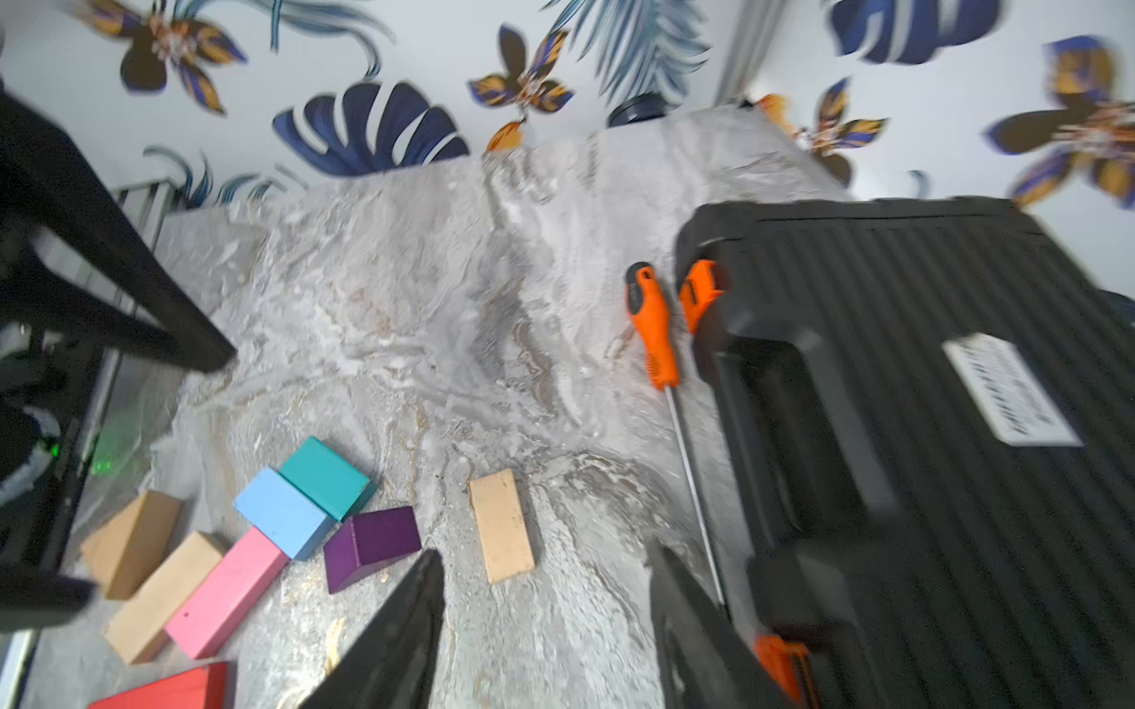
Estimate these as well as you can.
Query: the pink brick seen at (203, 624), width
Result: roughly 32 millimetres
Query: I'm curious how long the teal brick seen at (317, 471) is.
Result: roughly 62 millimetres
